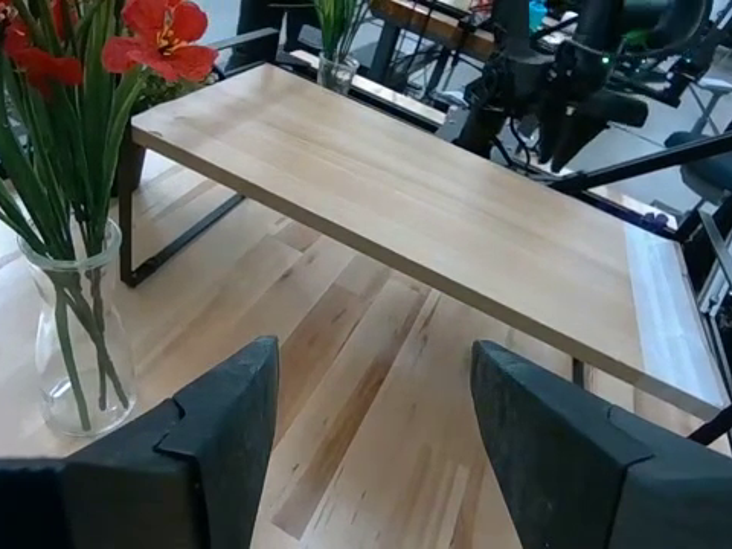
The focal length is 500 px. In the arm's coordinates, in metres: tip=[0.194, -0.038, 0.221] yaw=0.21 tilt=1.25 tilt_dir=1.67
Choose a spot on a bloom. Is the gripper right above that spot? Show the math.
Bloom: pixel (162, 35)
Going straight down, the gripper lands: below the image
Offset right in the image: about -0.079 m
Offset up in the image: about 0.105 m
Image right, in the arm's axes = (cos(yaw), sin(yaw)) = (cos(0.21), sin(0.21)) = (0.978, 0.208)
Image up, in the arm's axes = (-sin(yaw), cos(yaw)) = (-0.208, 0.978)
Move = offset right * image right + offset up * image up = -0.079 * (0.978, 0.208) + 0.105 * (-0.208, 0.978) = (-0.099, 0.086) m
Target = tip + move = (0.194, -0.038) + (-0.099, 0.086) = (0.095, 0.048) m
Length of the move = sqrt((-0.099)^2 + 0.086^2) = 0.131 m
Lined up (within 0.02 m)? 0.131 >= 0.02, so no
